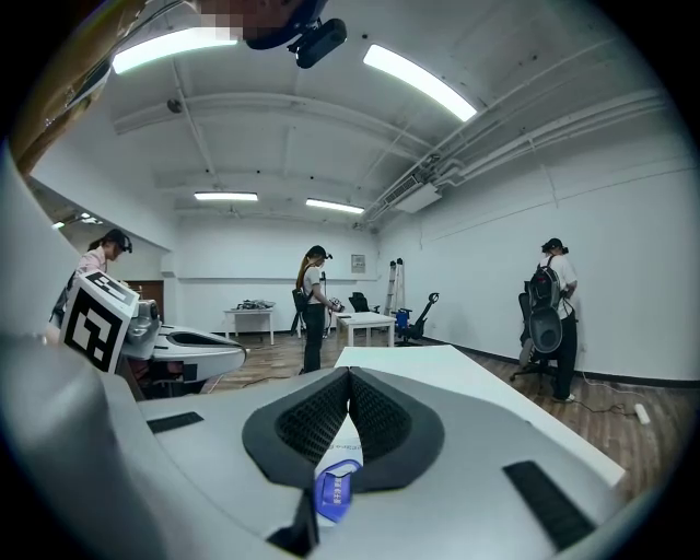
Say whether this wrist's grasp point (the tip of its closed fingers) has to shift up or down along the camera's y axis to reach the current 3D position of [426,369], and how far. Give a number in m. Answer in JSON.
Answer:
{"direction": "down", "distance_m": 0.307}

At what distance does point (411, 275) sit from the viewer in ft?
12.111

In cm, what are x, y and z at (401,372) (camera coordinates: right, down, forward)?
(20.9, 36.1, 59.8)

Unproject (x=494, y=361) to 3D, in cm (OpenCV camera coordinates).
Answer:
(212.7, 115.7, 180.9)

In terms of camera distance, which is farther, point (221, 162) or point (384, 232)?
point (384, 232)

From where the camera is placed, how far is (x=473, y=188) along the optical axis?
7.307ft

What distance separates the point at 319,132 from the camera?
77.59 inches

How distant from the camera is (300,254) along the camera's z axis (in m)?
4.152

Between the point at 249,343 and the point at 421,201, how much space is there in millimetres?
4487

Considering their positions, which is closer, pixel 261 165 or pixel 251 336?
pixel 261 165

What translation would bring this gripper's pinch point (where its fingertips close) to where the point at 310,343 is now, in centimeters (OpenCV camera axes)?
(-47.0, 68.0, 176.6)

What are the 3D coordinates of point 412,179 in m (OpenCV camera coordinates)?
(1.057, -1.732, 2.406)

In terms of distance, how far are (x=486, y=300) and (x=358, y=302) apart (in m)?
2.492

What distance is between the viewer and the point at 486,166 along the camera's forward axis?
5.233ft

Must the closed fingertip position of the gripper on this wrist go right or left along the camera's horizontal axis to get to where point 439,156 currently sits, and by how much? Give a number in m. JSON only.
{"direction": "right", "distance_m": 1.207}

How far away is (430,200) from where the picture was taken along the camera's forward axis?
280.9 centimetres

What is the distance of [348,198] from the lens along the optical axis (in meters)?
3.699

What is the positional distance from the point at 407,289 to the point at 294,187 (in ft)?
11.341

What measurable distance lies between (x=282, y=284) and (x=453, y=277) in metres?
3.791

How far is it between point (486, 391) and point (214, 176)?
3.977 metres

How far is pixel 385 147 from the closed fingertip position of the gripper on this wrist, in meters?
3.019

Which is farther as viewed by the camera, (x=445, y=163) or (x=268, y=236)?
(x=268, y=236)

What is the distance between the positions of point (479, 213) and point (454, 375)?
2825 millimetres

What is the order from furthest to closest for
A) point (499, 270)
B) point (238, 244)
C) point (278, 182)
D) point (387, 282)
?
point (387, 282) → point (238, 244) → point (278, 182) → point (499, 270)

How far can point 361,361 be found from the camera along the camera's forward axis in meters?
0.713

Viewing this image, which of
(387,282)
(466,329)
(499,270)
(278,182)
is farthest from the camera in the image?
(387,282)

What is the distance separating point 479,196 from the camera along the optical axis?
2.136m
